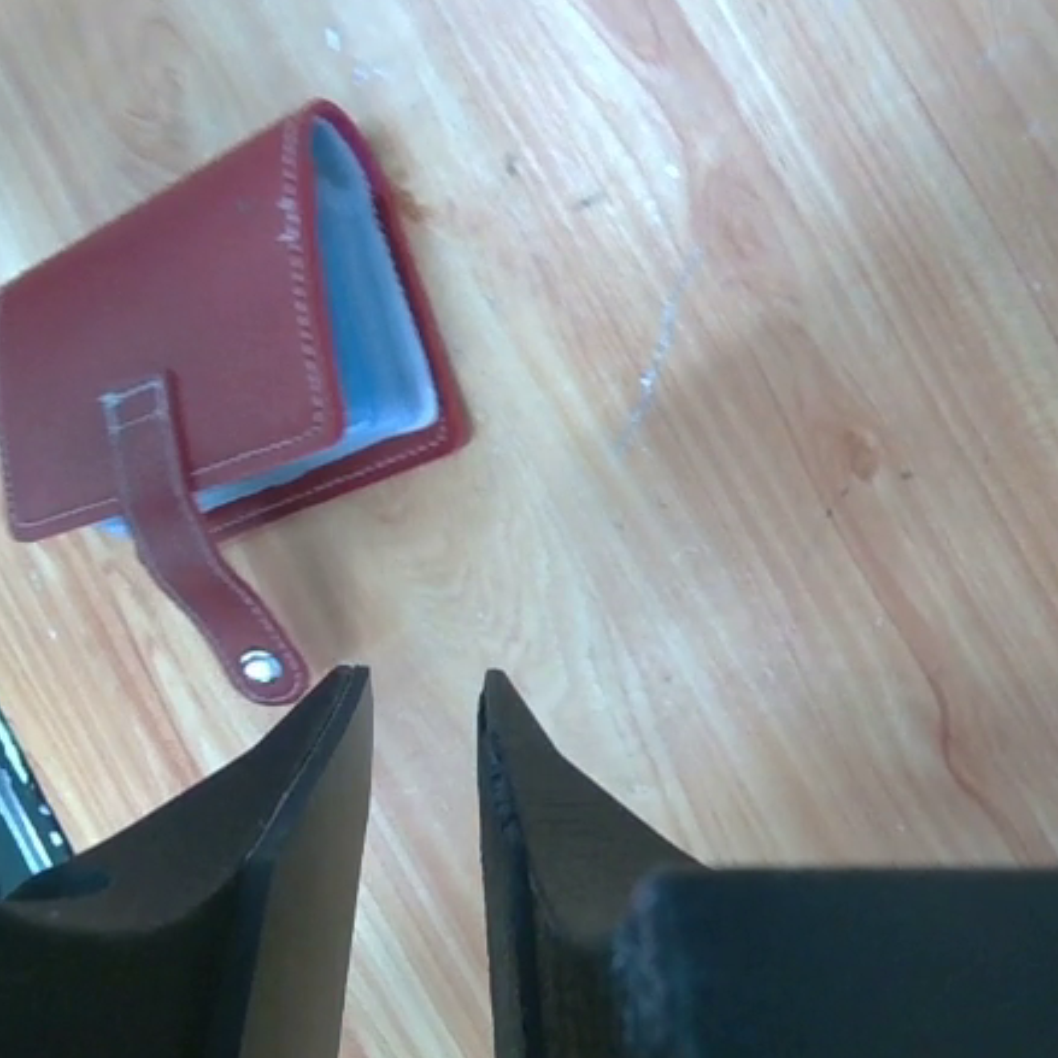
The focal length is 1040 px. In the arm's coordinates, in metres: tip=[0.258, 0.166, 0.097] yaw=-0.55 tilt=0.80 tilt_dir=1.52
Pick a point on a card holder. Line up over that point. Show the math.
Card holder: pixel (222, 374)
Going straight down, the gripper lands at: (600, 585)
Offset right in the image ≈ -0.069 m
Offset up in the image ≈ 0.044 m
Image right, in the arm's axes = (cos(yaw), sin(yaw)) = (cos(-0.55), sin(-0.55)) = (0.853, -0.523)
Image up, in the arm's axes = (-sin(yaw), cos(yaw)) = (0.523, 0.853)
Move = offset right × image right + offset up × image up = -0.069 × (0.853, -0.523) + 0.044 × (0.523, 0.853) = (-0.036, 0.074) m
Goal = tip + move = (0.258, 0.166) + (-0.036, 0.074) = (0.222, 0.240) m
Length of the move = √((-0.036)² + 0.074²) = 0.082 m
Already lined up (within 0.02 m)? 0.082 ≥ 0.02, so no
